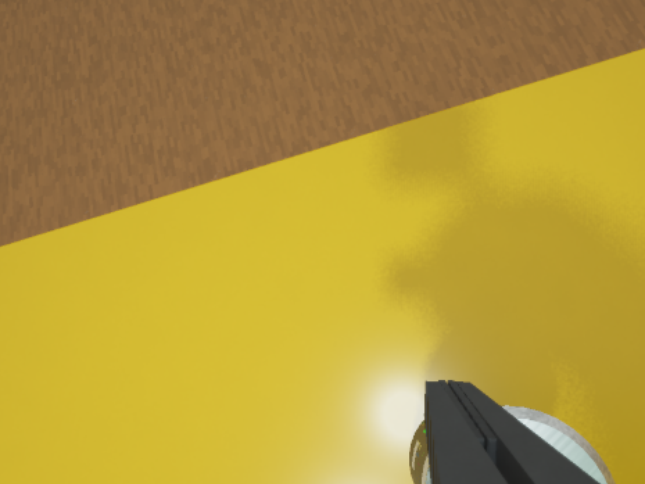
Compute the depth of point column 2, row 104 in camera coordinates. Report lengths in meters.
Maybe 1.406 m.
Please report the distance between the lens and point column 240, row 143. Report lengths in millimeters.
About 1253 mm from the camera.
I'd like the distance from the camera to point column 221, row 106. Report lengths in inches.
Looks like 51.2 in.
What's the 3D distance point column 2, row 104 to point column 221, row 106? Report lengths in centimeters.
That's roughly 70.3 cm.
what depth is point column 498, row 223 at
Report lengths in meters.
Depth: 0.317 m.
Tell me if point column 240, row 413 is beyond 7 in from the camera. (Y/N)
Y
